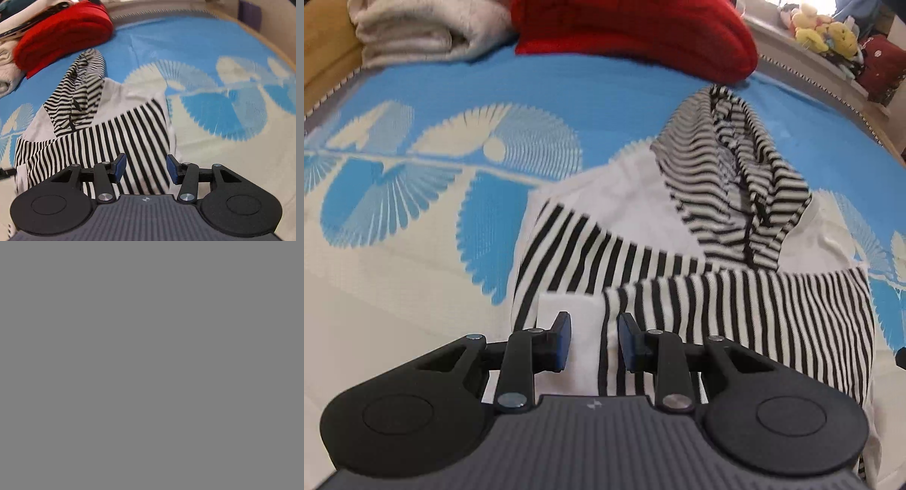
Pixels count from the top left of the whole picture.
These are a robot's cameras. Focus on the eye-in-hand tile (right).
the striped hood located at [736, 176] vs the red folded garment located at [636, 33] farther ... the red folded garment
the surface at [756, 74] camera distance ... 61.5 cm
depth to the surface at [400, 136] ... 36.0 cm
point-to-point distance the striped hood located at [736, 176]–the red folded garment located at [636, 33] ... 41.0 cm
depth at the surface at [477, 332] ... 22.8 cm
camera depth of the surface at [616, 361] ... 21.9 cm
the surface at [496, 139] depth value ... 36.1 cm
